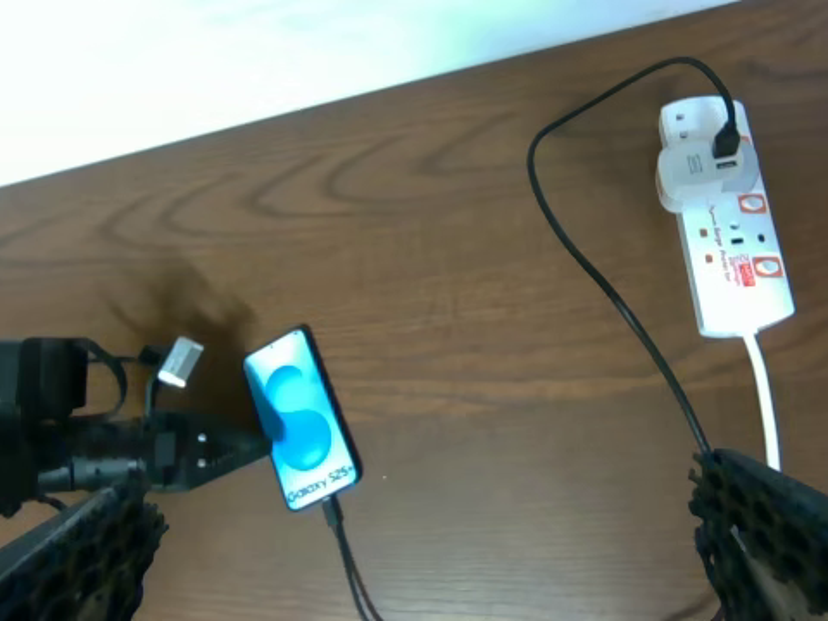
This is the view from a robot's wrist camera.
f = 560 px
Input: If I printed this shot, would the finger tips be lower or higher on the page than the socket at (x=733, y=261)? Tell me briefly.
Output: The finger tips are lower in the shot.
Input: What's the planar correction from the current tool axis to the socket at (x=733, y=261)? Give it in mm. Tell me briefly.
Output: It's 253 millimeters right and 75 millimeters down.
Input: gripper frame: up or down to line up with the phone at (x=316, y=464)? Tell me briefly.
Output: Go down.
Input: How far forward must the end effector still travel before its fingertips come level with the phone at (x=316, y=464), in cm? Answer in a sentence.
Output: The fingertips would come level with the phone at (x=316, y=464) after a forward move of 32.7 centimeters.
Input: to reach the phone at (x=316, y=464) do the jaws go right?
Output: No
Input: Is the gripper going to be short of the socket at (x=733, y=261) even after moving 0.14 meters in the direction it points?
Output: Yes
